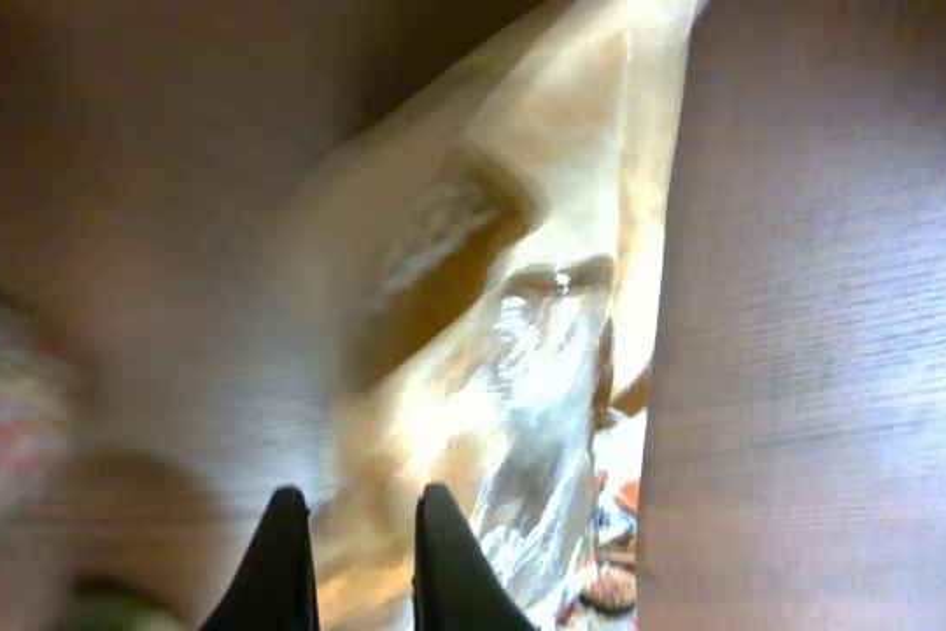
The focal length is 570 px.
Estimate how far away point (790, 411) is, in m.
0.141
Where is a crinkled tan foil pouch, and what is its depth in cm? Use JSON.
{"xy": [475, 262], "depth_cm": 13.2}
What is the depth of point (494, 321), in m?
0.137
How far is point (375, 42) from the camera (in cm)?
11.3
